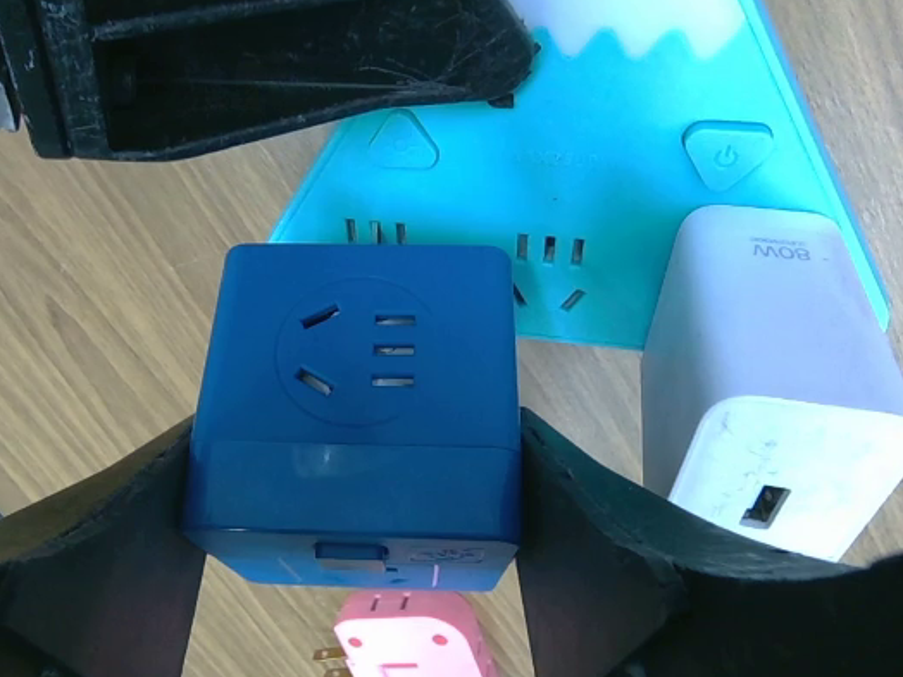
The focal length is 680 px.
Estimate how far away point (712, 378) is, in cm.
11.0
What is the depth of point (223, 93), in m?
0.115
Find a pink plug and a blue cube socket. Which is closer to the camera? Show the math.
Pink plug: pixel (414, 648), depth ≈ 26.4 cm
Blue cube socket: pixel (357, 433), depth ≈ 12.1 cm
Depths: 12.1 < 26.4
Closer: blue cube socket
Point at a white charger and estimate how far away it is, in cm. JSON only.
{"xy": [783, 428], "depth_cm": 10.6}
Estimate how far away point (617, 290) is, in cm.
16.2
